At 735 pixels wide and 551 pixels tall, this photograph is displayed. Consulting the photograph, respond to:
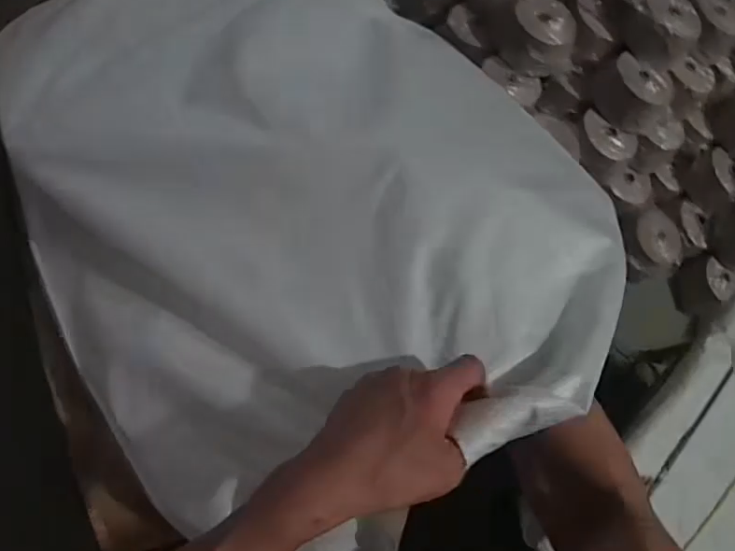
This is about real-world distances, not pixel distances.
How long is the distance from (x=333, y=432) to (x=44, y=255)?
0.484 m

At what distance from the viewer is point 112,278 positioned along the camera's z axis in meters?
0.561

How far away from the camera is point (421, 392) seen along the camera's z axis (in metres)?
0.353

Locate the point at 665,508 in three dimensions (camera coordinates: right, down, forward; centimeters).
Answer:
(43.8, 32.3, 70.1)

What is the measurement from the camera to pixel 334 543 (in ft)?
1.440

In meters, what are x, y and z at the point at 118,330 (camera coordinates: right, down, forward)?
(-0.252, 0.052, 0.543)

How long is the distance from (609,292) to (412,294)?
175mm

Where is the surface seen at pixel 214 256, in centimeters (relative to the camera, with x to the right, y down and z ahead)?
(-14.0, -1.9, 51.6)

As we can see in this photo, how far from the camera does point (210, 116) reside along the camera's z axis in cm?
55.9

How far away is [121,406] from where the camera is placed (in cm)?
53.1

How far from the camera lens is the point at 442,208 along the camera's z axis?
46.8cm

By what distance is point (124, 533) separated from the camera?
0.602 meters

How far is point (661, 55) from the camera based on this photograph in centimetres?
139.5

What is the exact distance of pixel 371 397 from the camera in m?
0.364

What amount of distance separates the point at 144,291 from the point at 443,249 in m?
0.291
